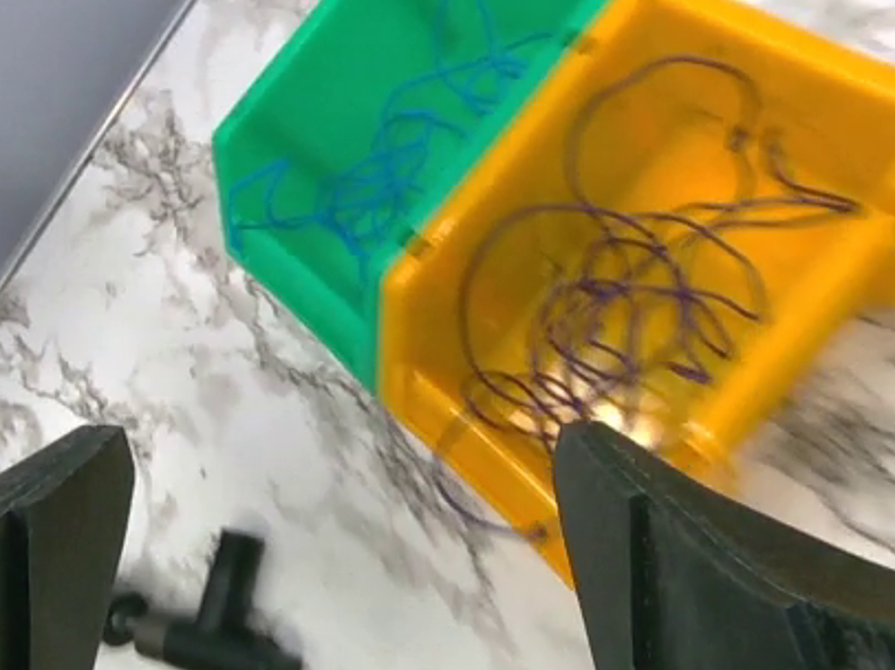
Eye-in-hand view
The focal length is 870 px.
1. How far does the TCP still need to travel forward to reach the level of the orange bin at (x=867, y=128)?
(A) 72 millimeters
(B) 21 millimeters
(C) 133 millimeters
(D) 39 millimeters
C
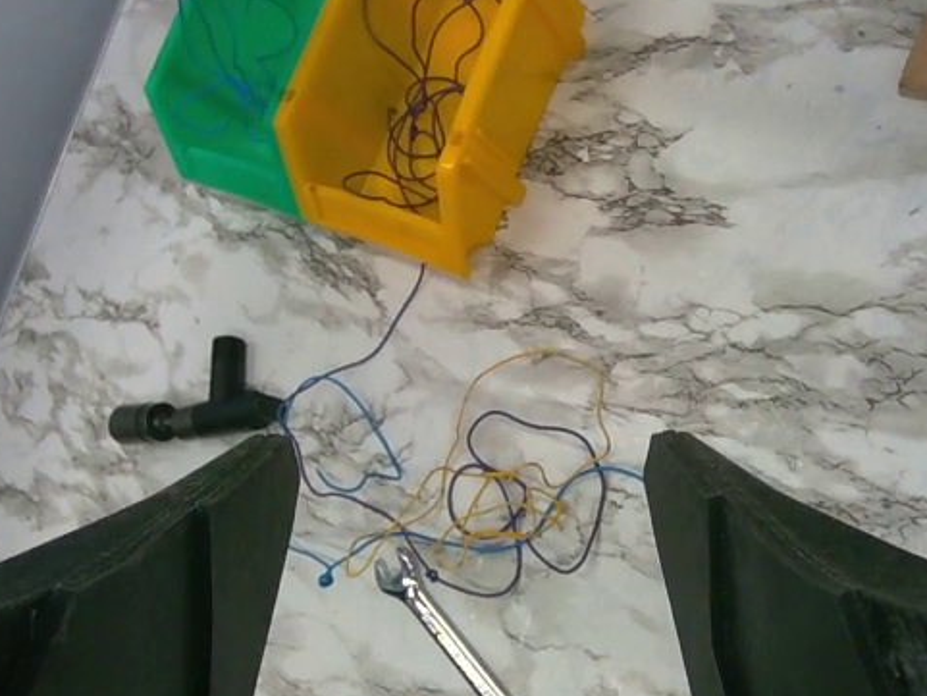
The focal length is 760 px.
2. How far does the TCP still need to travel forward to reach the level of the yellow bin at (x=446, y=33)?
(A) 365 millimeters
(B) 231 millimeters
A
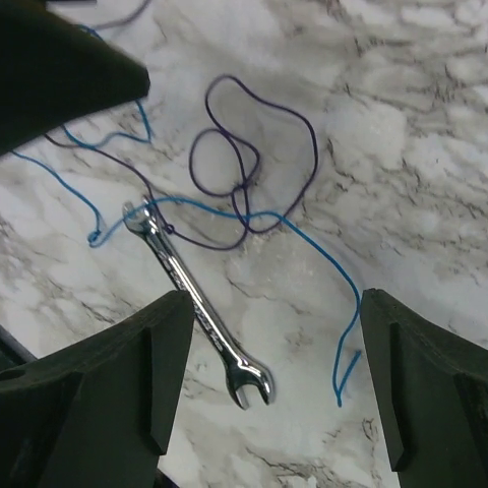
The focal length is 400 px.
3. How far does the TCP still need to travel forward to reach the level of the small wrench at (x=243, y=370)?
15 millimeters
